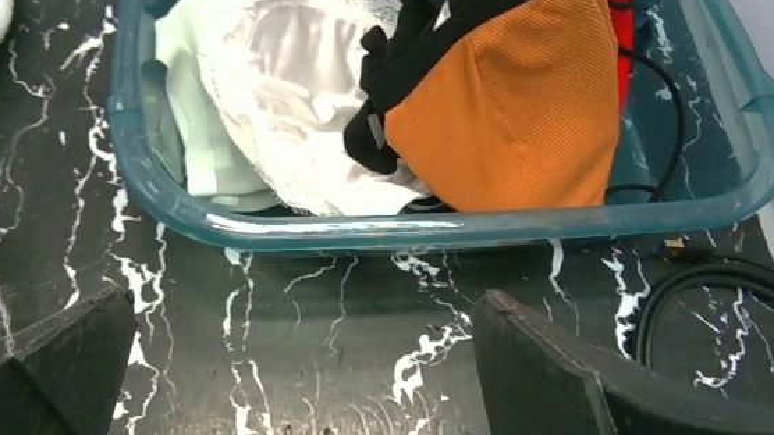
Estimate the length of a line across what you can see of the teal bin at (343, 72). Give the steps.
Physical span ~ 36.1 cm
Edge pixels: (114, 72), (764, 72)
Apparent span = 764 - 114 = 650 px
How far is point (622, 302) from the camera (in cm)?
36.4
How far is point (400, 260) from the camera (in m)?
0.364
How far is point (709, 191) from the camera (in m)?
0.377
